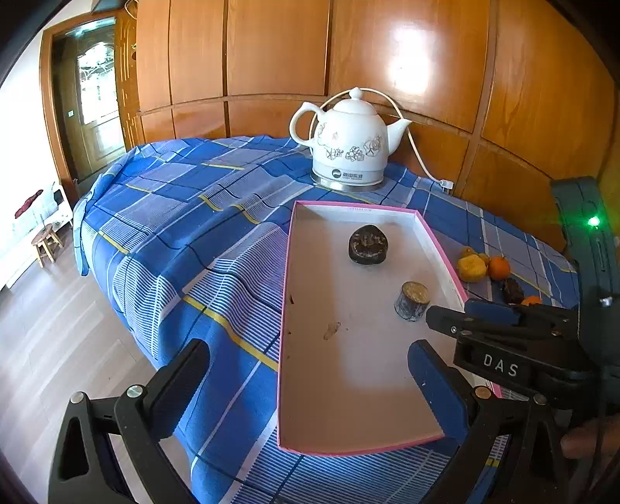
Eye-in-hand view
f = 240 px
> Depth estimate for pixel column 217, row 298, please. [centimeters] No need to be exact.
~23 cm
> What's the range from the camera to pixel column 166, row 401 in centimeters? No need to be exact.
~6 cm
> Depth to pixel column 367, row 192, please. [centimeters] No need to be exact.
~43 cm
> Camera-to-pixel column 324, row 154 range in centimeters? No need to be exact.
~40 cm
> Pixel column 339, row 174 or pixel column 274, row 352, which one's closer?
pixel column 274, row 352
